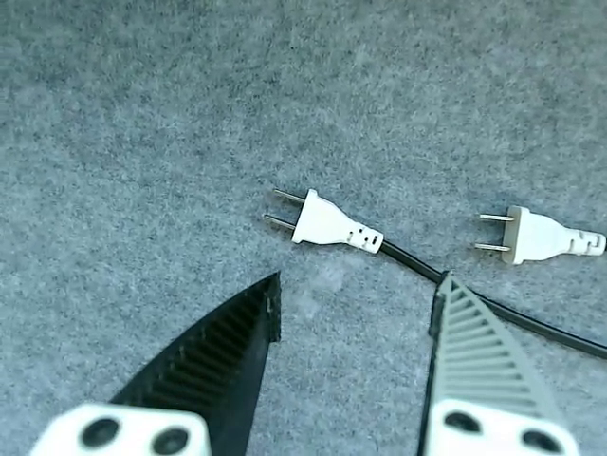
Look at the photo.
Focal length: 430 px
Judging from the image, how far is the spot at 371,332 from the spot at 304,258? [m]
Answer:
0.047 metres
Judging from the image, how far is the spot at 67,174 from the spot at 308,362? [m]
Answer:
0.148 metres
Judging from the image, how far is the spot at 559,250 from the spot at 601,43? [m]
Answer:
0.085 metres
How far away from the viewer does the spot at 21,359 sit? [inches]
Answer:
9.0 inches
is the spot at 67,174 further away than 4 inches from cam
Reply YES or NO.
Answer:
YES
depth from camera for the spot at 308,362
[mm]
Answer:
208 millimetres
